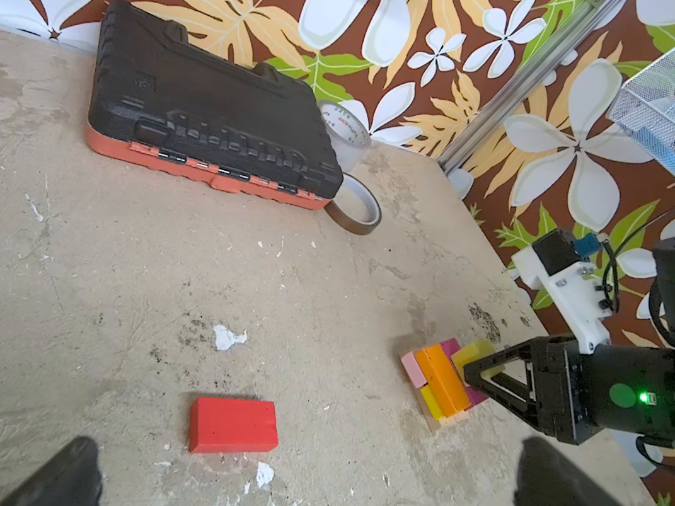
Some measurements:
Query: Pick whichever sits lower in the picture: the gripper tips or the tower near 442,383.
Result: the gripper tips
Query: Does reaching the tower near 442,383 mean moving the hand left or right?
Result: right
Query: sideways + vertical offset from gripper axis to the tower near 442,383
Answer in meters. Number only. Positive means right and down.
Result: [0.127, 0.210]
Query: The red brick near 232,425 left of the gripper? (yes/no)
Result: yes
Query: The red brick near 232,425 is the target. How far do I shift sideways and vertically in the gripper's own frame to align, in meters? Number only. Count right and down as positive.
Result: [-0.049, 0.158]
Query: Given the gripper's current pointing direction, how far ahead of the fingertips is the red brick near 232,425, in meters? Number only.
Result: 0.141
